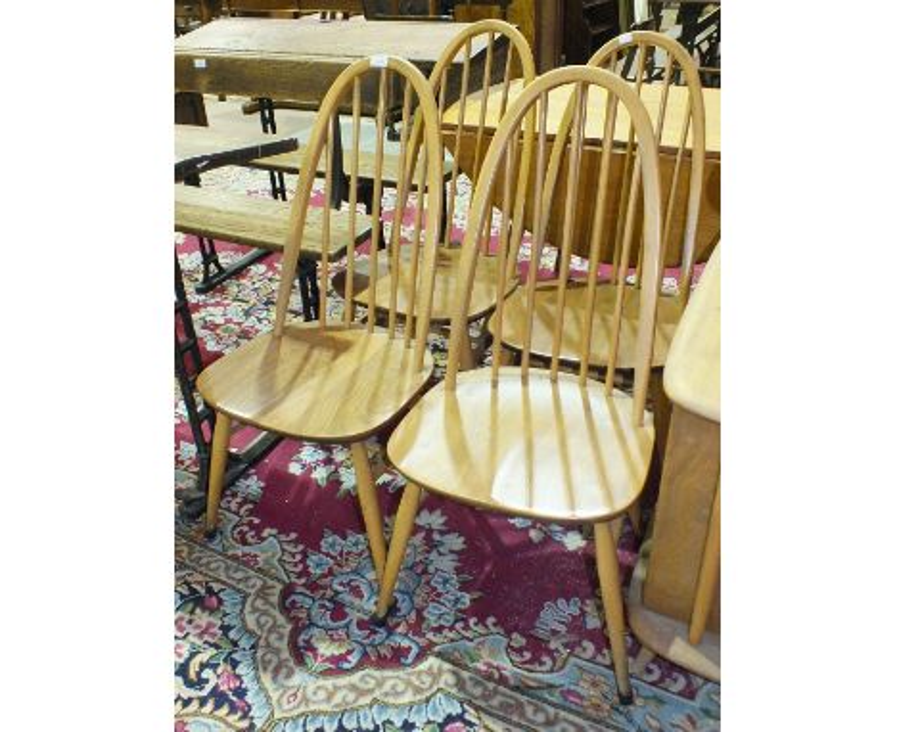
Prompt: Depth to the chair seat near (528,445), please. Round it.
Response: About 1.6 meters.

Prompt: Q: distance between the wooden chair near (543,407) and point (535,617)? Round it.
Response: About 0.4 meters.

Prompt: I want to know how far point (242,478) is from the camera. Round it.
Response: About 2.2 meters.

